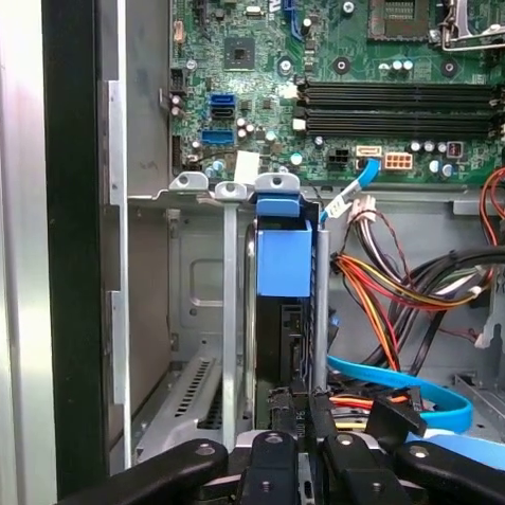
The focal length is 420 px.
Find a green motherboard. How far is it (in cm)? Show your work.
Position in the image: (296, 71)
Endpoints: (170, 90), (501, 92)
Span in the image = √((501 - 170)² + (92 - 90)²) = 331 px
Real span ≈ 22.9 cm
Depth = focal length · real span / span in the image = 420 · 22.9 / 331 = 29.1 cm
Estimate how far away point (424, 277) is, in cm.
26.7
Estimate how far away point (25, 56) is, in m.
0.31
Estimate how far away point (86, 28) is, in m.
0.14
